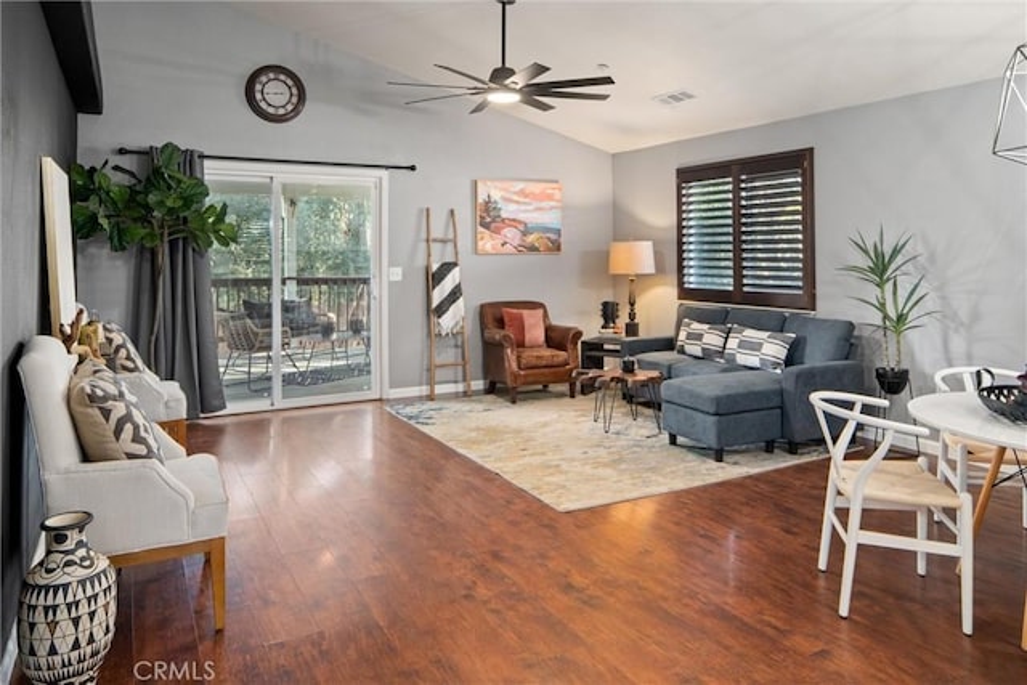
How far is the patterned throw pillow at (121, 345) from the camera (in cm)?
468.4
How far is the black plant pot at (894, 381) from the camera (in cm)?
507.4
